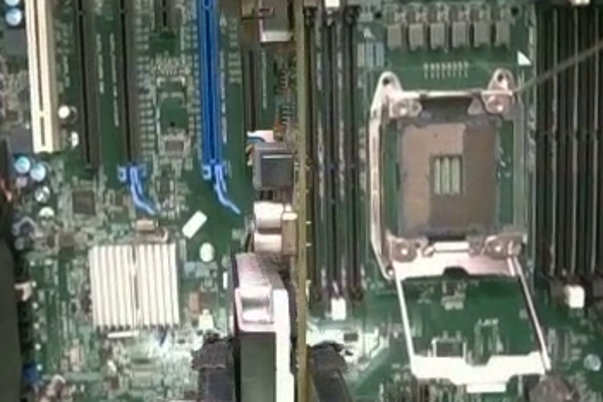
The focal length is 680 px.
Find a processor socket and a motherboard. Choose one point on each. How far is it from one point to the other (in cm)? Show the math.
Processor socket: pixel (445, 184), depth ≈ 33.8 cm
Motherboard: pixel (464, 52), depth ≈ 33.2 cm
Gap across the image ≈ 6.6 cm
Depth gap = 33.8 − 33.2 = 0.6 cm
Straight-line distance = √(gap across the image² + depth gap²) = √(6.6² + 0.6²) = 6.6 cm
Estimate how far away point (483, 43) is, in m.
0.327
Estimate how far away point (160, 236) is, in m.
0.344
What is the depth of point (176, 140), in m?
0.340
